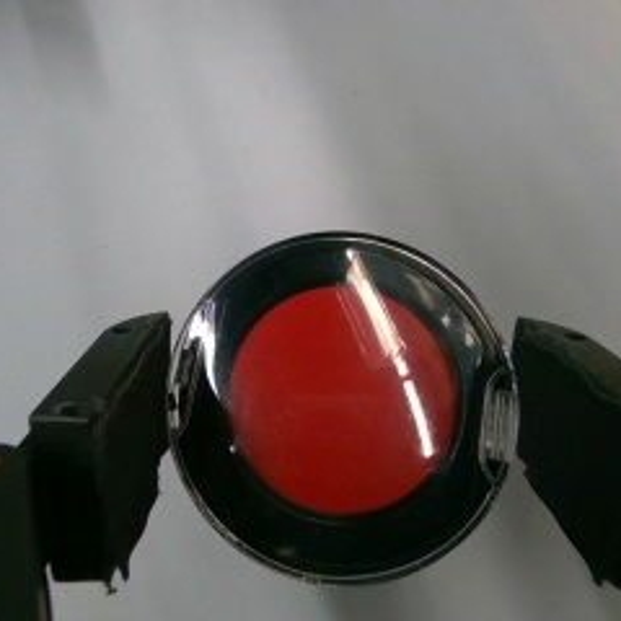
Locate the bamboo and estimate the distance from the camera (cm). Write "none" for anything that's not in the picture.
none
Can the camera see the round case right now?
yes
